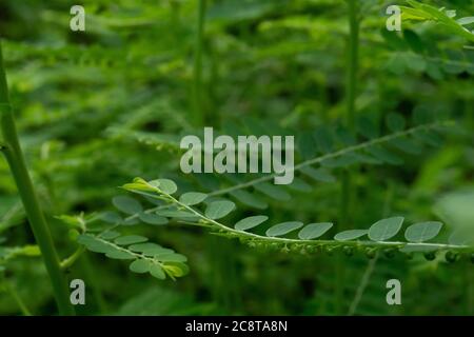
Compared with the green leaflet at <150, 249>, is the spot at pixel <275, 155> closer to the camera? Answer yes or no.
No
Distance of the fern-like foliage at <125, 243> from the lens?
The fern-like foliage at <125, 243> appears at a camera distance of 9.8 in.
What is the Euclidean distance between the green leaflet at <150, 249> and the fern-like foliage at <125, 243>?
Measured point to point, the green leaflet at <150, 249> and the fern-like foliage at <125, 243> are 0.3 in apart.
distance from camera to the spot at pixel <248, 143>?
The camera is separated from the spot at pixel <248, 143> by 11.1 in.
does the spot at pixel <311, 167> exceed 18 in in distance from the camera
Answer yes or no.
No
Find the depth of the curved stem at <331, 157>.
From the lens, the curved stem at <331, 157> is about 11.0 in away.
